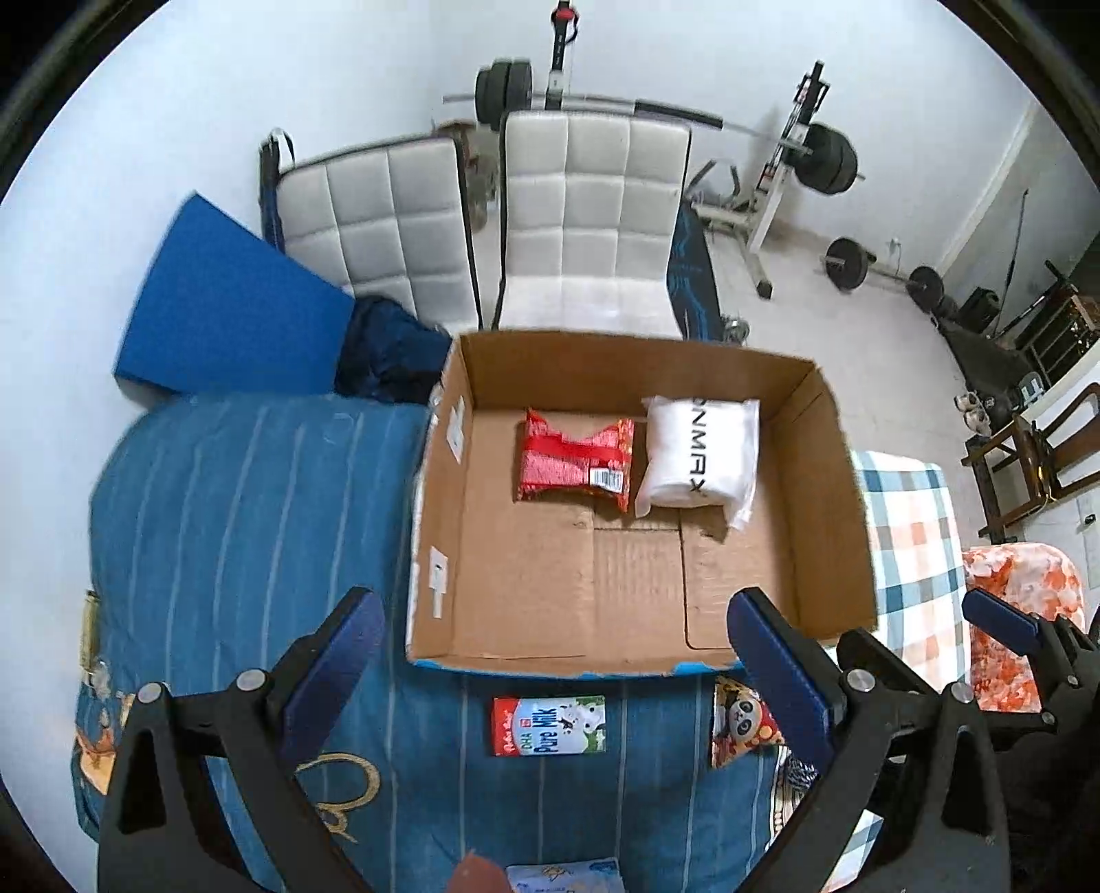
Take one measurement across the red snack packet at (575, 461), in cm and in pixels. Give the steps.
Physical size: about 9.9 cm
Opposite edges: (520, 456), (631, 466)
Size in pixels = sqrt((631 - 520)^2 + (466 - 456)^2) = 111 px
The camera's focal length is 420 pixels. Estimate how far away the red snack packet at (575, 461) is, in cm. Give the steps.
Depth = focal length * physical size / size in pixels = 420 * 9.9 / 111 = 37.5 cm
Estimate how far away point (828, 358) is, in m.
1.480
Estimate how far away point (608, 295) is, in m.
0.941
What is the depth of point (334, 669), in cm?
7.8
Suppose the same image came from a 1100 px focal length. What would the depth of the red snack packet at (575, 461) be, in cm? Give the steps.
Depth = focal length * physical size / size in pixels = 1100 * 9.9 / 111 = 98.1 cm
